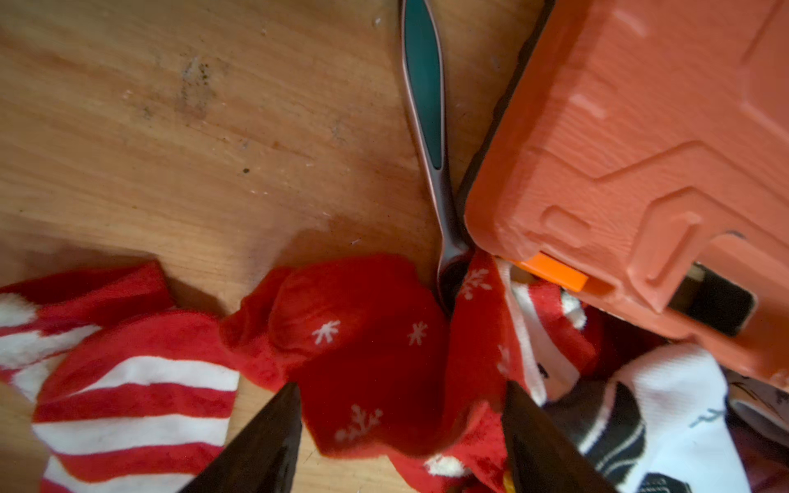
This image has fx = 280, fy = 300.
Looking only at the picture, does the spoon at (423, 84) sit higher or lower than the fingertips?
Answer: Higher.
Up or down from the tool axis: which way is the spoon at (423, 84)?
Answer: Up.
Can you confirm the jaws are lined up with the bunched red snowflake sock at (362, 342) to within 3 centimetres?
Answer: Yes.
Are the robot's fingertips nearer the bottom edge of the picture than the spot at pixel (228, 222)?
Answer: Yes.
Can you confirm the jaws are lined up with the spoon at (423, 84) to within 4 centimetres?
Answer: No.
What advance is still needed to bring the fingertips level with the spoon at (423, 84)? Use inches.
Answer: 3.0 inches.
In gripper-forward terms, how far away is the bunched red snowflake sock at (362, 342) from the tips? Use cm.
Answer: 2.1 centimetres.
